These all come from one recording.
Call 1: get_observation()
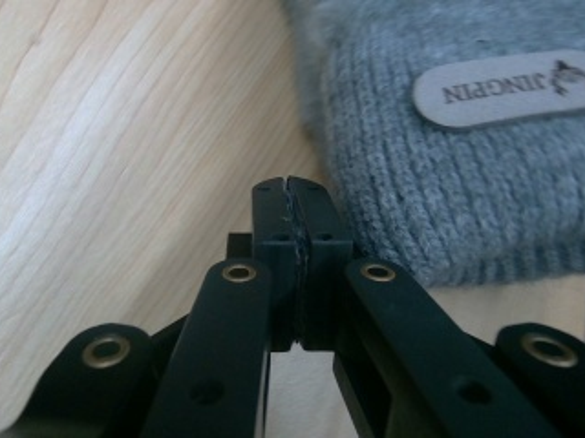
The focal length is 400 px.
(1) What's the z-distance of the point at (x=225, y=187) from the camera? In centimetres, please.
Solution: 13.7
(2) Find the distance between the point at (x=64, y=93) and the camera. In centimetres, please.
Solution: 13.0
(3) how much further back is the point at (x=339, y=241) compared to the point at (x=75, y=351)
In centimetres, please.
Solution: 2.6
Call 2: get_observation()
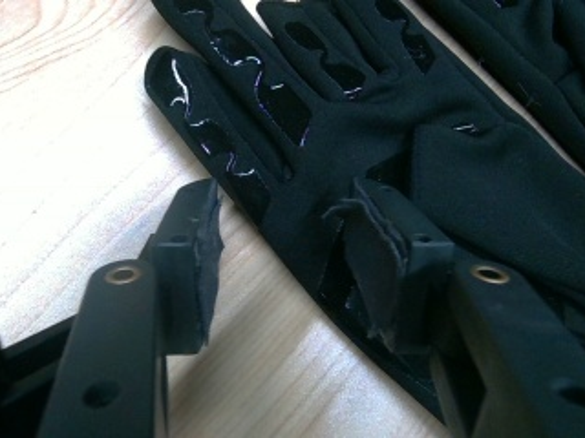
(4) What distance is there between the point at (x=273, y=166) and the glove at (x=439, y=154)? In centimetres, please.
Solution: 5.5
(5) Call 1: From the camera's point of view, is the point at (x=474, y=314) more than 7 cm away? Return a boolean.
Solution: true
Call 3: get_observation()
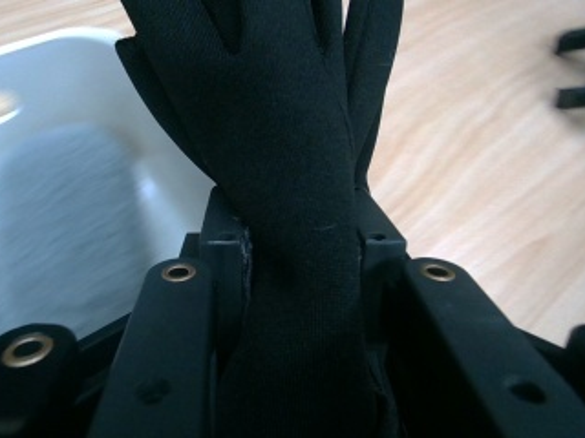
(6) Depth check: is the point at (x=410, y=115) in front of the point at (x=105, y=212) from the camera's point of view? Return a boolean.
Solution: false
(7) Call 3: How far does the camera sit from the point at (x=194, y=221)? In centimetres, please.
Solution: 26.1
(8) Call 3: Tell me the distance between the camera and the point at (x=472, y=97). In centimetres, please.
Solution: 39.6
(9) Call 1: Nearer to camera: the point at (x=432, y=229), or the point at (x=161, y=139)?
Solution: point at (x=432, y=229)
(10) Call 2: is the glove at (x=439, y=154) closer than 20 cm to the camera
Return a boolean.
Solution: true
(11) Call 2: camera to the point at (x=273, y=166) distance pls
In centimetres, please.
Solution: 10.8
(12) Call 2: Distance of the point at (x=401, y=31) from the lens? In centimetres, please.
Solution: 14.9
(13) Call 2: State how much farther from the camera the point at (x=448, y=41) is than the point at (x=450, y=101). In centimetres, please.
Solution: 2.3
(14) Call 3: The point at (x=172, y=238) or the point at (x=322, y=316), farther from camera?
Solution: point at (x=172, y=238)
